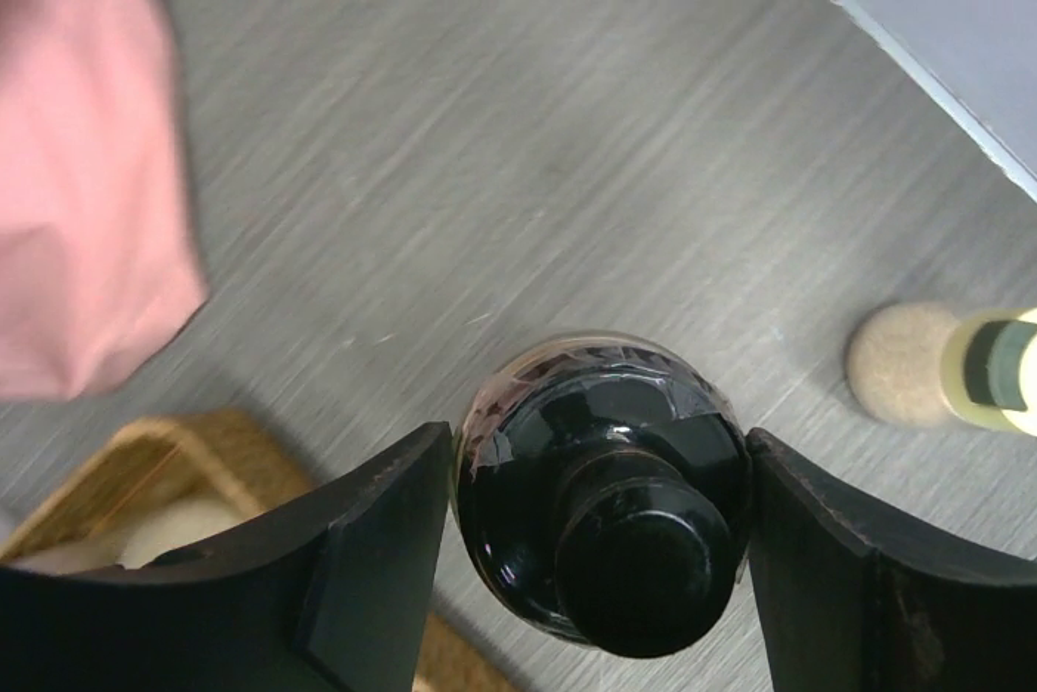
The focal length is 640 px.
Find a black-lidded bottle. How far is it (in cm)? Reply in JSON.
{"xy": [600, 496], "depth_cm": 9.8}
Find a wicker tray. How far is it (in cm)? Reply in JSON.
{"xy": [253, 476], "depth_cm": 27.2}
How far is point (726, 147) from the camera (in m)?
0.320
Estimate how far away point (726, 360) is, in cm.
32.2
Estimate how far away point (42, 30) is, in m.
0.287
